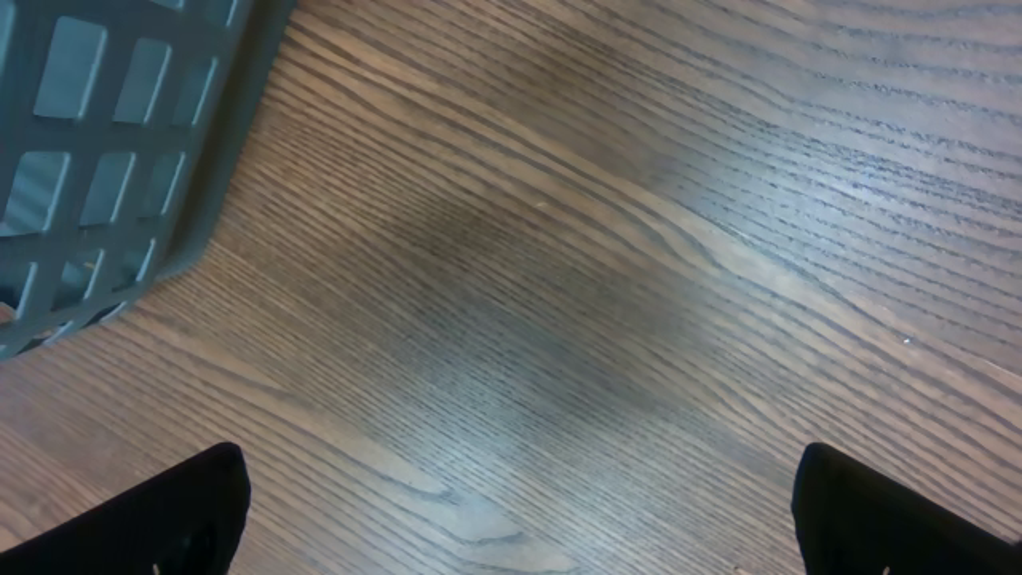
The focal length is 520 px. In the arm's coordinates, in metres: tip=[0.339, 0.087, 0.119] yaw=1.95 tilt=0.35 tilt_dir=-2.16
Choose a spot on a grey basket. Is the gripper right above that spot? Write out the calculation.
Grey basket: pixel (122, 69)
Spot straight below the gripper: (572, 321)
Gap right in the image ~ -0.120 m
Gap up in the image ~ 0.085 m
Image right, in the arm's axes = (cos(yaw), sin(yaw)) = (cos(1.95), sin(1.95)) = (-0.370, 0.929)
Image up, in the arm's axes = (-sin(yaw), cos(yaw)) = (-0.929, -0.370)
Move = gap right * image right + gap up * image up = -0.120 * (-0.370, 0.929) + 0.085 * (-0.929, -0.370) = (-0.035, -0.143) m
New position = tip + move = (0.339, 0.087) + (-0.035, -0.143) = (0.304, -0.056) m
Length of the move = sqrt((-0.035)**2 + (-0.143)**2) = 0.147 m
Lined up (within 0.02 m)? 0.147 >= 0.02, so no
